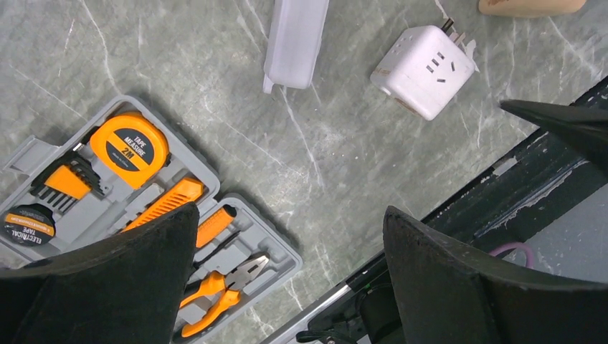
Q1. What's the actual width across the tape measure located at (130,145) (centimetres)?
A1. 5.8cm

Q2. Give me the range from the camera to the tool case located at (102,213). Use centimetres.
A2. 30.2cm

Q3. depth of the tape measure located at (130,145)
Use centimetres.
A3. 27.1cm

